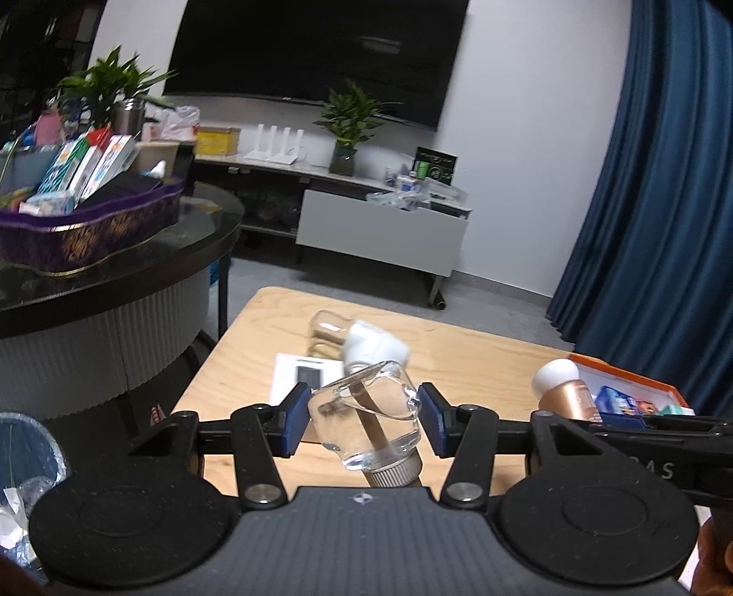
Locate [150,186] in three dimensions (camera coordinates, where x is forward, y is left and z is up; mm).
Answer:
(354, 273, 165)

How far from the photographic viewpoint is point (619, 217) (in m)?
1.217

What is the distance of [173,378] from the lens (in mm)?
637

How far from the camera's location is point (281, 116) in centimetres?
138.9

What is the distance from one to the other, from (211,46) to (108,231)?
1573mm

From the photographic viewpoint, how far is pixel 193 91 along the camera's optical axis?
1.276 m

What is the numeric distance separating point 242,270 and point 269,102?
0.820 meters

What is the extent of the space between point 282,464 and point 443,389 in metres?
0.187

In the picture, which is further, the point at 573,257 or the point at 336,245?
the point at 573,257

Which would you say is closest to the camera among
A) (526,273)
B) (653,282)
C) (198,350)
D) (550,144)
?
(198,350)

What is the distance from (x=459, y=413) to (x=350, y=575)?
0.257 feet

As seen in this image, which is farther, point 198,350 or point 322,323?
point 198,350

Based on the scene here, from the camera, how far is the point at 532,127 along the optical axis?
1367mm

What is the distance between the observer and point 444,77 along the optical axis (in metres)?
1.256

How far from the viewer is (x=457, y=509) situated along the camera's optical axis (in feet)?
0.186

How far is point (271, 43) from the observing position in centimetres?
117.8

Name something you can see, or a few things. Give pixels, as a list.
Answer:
- clear bottle (367,415)

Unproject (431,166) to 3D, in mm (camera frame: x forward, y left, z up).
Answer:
(1435, -298, 678)
